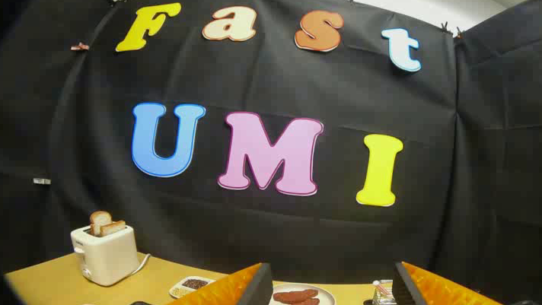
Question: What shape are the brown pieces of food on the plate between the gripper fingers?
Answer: They are long and rounded, like sausages.

Question: What's the z-distance of the point at (333, 173) from the camera? Measure in centimetres. Number only.
Answer: 82.2

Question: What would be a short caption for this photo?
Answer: Colorful letters on black cloth above a table

Question: Of the point seen at (385, 300) and the white plate seen at (301, 303), which one is farther from the camera?
Answer: white plate

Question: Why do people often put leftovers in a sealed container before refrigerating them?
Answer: It helps keep the food fresh and stops its smell from spreading.

Question: What distance is there between the point seen at (385, 300) and the white plate seen at (301, 303)? Measure in centimetres. Number only.
Answer: 21.4

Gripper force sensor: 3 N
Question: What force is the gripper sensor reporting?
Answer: 3 N

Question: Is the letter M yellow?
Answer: No, it's pinkish purple.

